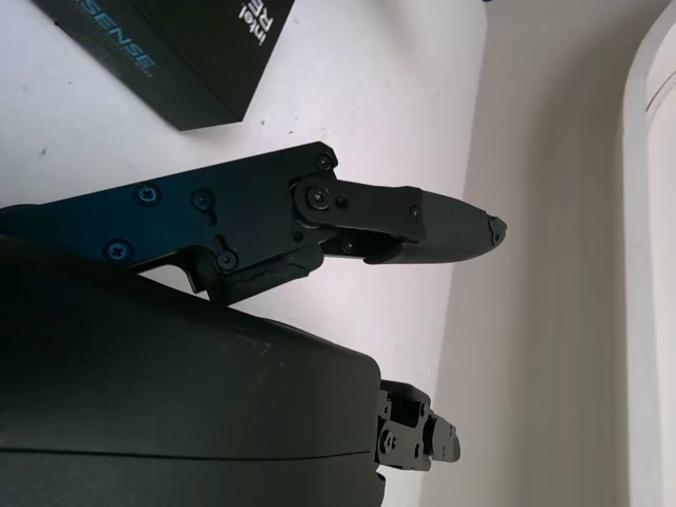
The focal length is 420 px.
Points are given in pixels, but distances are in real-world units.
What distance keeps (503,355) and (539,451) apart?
0.10 meters

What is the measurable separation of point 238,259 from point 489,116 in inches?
22.84

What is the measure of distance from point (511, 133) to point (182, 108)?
0.49 metres

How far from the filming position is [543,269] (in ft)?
1.55

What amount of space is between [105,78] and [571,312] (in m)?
0.46

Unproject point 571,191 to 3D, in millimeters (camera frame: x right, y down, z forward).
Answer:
(267, -74, 489)

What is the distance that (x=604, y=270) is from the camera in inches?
17.27

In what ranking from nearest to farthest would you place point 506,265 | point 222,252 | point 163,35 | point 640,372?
point 222,252, point 163,35, point 640,372, point 506,265

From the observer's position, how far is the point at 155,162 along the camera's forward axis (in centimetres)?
19.4

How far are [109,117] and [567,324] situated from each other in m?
0.45

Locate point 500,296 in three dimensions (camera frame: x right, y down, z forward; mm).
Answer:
(180, 49, 486)

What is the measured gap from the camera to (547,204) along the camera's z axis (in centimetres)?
49.8

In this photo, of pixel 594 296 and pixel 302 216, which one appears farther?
pixel 594 296

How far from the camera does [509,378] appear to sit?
17.73 inches

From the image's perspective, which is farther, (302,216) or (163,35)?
(163,35)

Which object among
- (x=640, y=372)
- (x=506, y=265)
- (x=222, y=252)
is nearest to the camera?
(x=222, y=252)

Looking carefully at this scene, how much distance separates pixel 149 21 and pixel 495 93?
1.799 ft

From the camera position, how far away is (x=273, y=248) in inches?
3.27

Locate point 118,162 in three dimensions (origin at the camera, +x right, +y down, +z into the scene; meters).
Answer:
(-0.099, -0.040, 0.179)

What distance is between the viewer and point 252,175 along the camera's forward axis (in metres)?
0.08

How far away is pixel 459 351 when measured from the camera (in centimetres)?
48.5

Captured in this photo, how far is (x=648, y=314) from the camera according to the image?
1.203 feet
